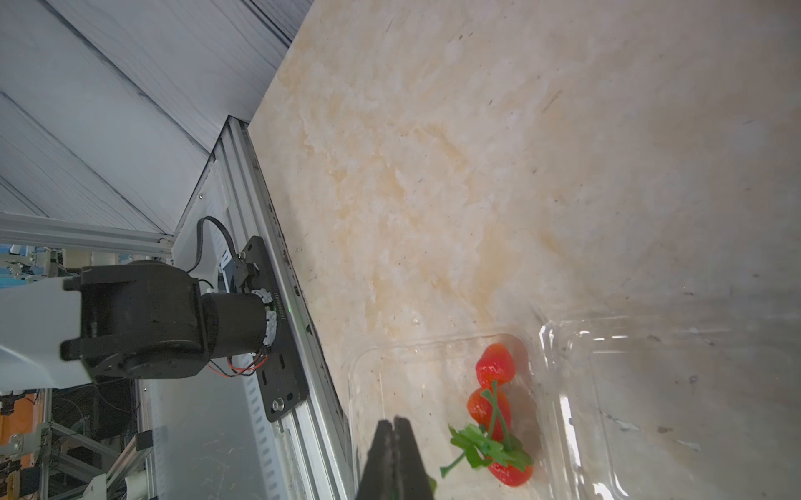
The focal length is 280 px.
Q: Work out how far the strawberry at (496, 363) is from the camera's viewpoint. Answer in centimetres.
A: Around 15.7 centimetres
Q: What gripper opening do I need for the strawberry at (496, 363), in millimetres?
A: Around 21 millimetres
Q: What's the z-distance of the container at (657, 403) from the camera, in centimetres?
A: Around 13.1 centimetres
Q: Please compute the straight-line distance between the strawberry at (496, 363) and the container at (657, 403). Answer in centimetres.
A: Around 7.2 centimetres
